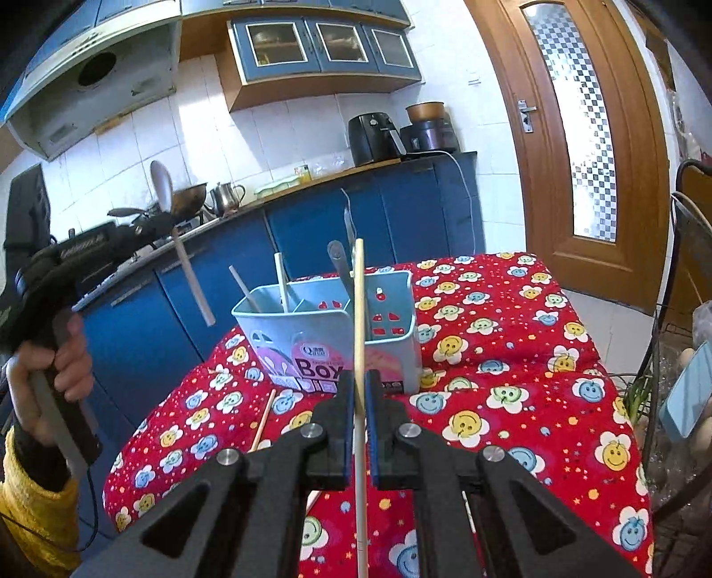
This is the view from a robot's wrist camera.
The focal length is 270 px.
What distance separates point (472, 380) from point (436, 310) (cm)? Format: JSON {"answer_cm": 12.8}
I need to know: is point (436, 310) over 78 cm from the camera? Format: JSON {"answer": false}
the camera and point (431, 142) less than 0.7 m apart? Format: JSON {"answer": false}
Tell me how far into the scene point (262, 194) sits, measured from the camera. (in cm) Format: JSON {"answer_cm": 111.8}
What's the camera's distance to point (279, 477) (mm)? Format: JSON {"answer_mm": 59}
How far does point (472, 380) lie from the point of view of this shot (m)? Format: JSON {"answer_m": 0.266}
